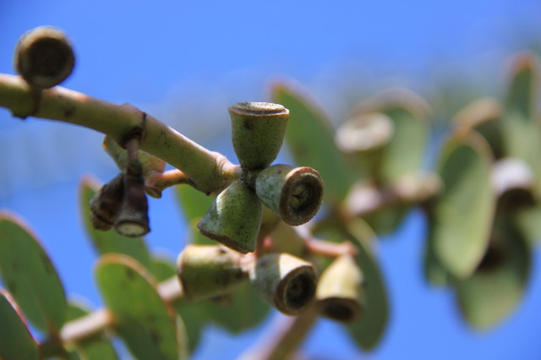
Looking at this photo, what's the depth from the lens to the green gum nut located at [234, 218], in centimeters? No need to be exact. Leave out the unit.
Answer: 13
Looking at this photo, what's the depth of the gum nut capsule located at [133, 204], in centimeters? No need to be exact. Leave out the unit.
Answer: 13
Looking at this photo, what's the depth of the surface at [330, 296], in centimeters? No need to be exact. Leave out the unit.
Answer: 16
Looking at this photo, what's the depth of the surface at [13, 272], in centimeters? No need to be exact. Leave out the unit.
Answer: 17
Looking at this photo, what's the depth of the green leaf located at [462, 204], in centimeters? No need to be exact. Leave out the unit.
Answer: 22
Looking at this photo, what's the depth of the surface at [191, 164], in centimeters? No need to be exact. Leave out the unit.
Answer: 14
